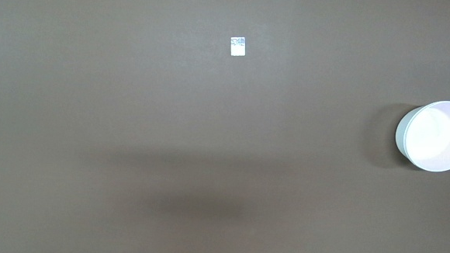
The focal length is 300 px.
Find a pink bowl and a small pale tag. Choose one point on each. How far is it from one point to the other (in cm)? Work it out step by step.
Pink bowl: at (428, 136), depth: about 52.3 cm
Small pale tag: at (238, 47), depth: about 51.3 cm
Offset across the image: about 36.8 cm
Depth offset = 52.3 - 51.3 = 1.0 cm
Distance = sqrt(offset across the image^2 + depth offset^2) = sqrt(36.8^2 + 1.0^2) = 36.8 cm
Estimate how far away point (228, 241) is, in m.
0.601
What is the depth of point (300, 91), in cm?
52.8
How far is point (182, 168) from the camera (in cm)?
56.8
